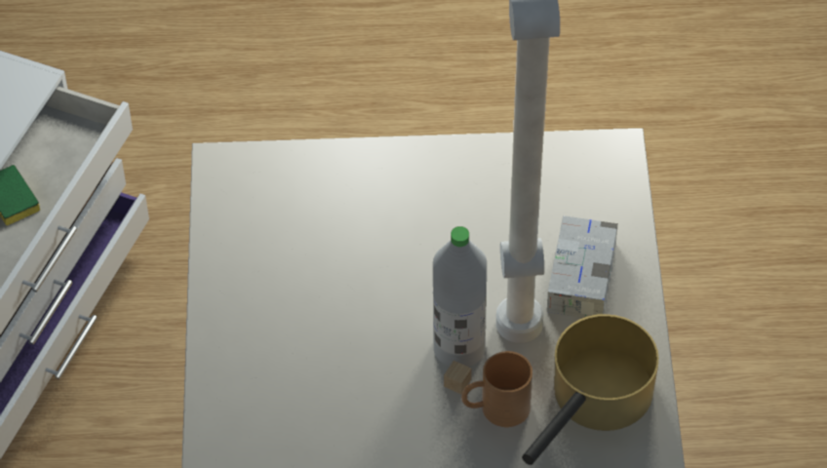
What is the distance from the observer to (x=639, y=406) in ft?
12.500

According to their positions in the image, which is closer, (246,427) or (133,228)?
(246,427)

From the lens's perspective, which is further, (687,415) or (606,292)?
(687,415)

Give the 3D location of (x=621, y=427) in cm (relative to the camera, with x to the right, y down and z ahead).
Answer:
(34.1, 31.7, 383.6)

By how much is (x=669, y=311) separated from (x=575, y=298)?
99.3 centimetres

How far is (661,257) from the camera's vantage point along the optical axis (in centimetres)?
498.4

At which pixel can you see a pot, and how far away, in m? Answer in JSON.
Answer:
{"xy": [600, 377], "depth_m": 3.897}

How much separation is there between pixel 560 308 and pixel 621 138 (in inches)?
16.15

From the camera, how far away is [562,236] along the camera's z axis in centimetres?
401.2

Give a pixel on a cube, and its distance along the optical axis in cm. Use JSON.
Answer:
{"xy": [457, 377], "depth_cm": 386.4}

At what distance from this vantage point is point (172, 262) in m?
4.991

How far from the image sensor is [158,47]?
17.633ft

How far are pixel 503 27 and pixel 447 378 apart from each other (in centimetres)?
169.5

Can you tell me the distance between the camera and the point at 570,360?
12.859 ft

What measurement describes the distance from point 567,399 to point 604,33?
1740 millimetres

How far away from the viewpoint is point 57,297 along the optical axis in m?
4.626

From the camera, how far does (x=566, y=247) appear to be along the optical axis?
3.998 meters

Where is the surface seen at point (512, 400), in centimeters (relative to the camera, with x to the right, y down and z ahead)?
(16.0, 26.9, 378.2)
